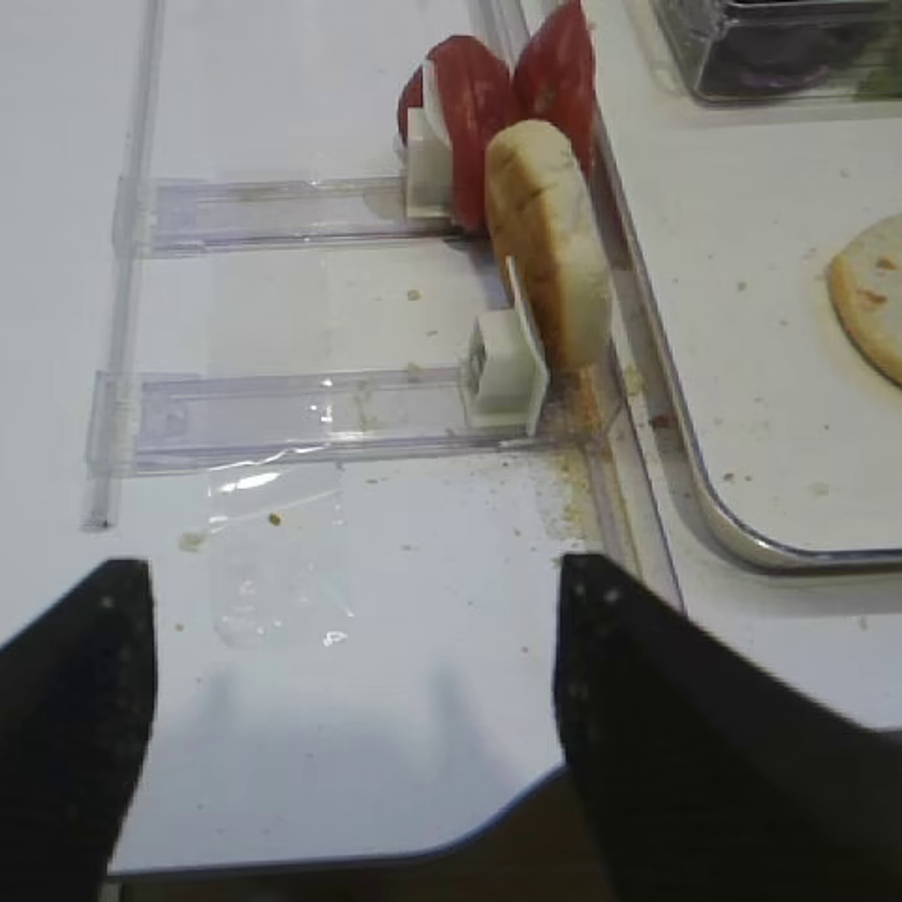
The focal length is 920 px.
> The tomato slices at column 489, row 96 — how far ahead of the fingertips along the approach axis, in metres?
Around 0.253m
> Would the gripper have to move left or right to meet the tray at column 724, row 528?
Right
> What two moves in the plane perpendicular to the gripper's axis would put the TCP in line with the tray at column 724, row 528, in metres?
0.119m right, 0.072m down
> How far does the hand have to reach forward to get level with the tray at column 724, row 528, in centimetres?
Around 15.4cm
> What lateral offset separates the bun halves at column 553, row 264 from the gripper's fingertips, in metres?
0.060m right
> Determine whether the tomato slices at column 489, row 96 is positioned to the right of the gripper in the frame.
Yes
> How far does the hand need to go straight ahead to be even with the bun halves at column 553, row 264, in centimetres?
Around 16.3cm
